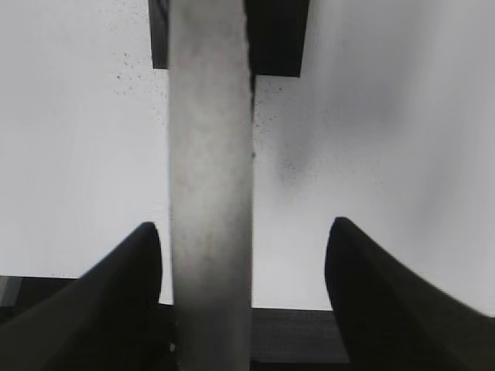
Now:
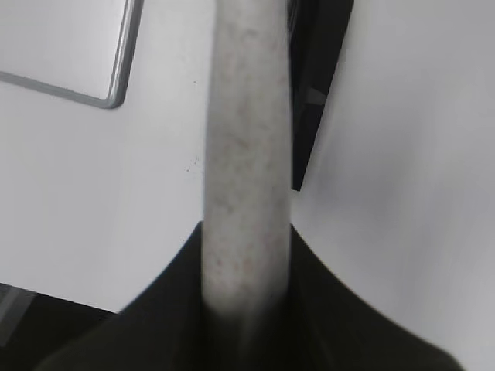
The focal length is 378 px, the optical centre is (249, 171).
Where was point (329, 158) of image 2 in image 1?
[341, 11]
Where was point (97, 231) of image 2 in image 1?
[22, 189]
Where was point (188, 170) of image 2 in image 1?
[118, 78]
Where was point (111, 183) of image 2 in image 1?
[11, 120]
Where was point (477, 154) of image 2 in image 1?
out of view
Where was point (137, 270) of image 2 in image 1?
[96, 228]
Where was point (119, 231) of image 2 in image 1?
[51, 184]
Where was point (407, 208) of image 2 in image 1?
[472, 71]
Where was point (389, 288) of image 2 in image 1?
[443, 189]
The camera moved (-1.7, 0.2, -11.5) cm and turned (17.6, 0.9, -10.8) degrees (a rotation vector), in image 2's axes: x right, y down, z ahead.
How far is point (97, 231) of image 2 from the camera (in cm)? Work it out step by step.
Same point in image 1: (22, 189)
Lens distortion: small
Corrected for the turn = (22, 189) rotated by (-17.6, -0.9, 10.8) degrees = (-8, 263)
Disparity in x = -8 - 97 = -105 px
Pixels from centre = -8 - 249 = -257 px
Depth = (focal length × move right - pixels from centre × move ahead) / disparity = (378 × (-1.7) - (-257) × (-11.5)) / (-105) = (-642.6 - 2955.5) / (-105) = -3598.1 / (-105) = 34.3 cm
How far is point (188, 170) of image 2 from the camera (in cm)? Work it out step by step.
Same point in image 1: (118, 78)
Lens distortion: small
Corrected for the turn = (118, 78) rotated by (-17.6, -0.9, 10.8) degrees = (125, 173)
Disparity in x = 125 - 188 = -63 px
Pixels from centre = 125 - 249 = -124 px
Depth = (focal length × move right - pixels from centre × move ahead) / disparity = (378 × (-1.7) - (-124) × (-11.5)) / (-63) = (-642.6 - 1426) / (-63) = -2068.6 / (-63) = 32.8 cm
